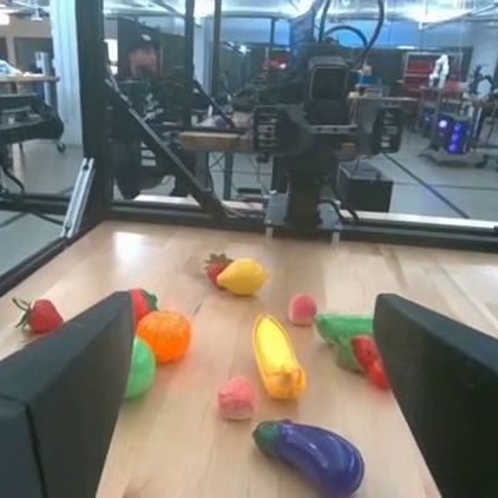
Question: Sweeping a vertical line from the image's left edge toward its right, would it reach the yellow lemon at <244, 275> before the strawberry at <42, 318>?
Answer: no

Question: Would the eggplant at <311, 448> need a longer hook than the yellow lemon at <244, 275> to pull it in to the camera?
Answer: no

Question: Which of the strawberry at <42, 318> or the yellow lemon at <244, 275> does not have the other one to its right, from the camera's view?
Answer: the yellow lemon

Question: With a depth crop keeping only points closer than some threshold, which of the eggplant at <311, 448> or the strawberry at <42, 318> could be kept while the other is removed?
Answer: the eggplant

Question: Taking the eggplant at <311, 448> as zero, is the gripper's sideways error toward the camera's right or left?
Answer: left

